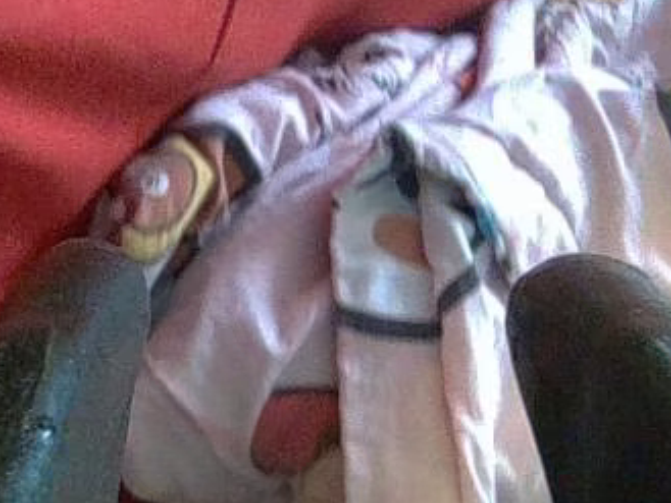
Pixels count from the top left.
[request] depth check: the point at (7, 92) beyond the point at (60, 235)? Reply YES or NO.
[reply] NO
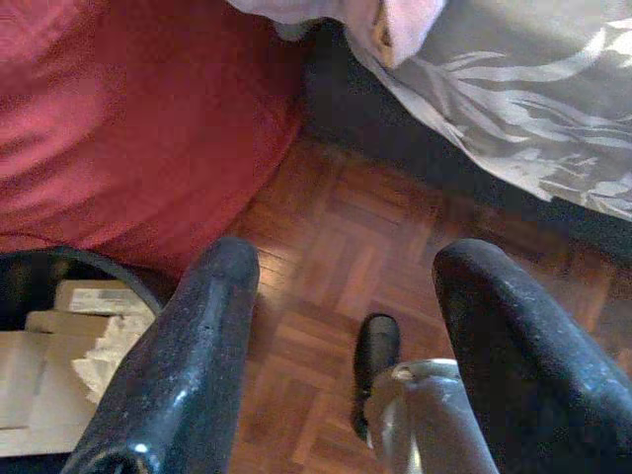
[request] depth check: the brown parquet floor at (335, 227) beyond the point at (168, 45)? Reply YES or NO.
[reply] YES
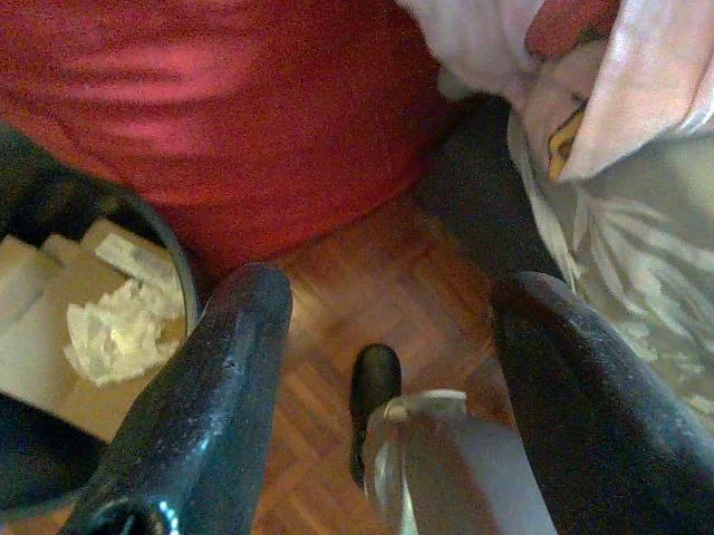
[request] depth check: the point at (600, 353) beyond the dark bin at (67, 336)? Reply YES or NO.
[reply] NO
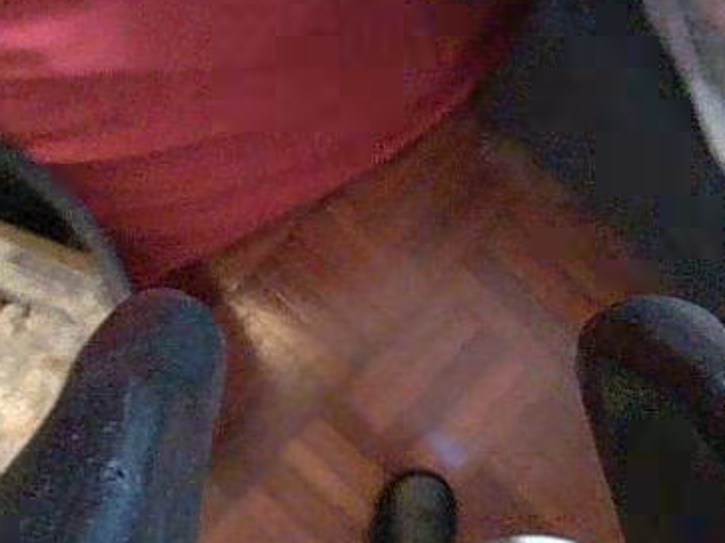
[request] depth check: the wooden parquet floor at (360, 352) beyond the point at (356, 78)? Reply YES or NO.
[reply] YES
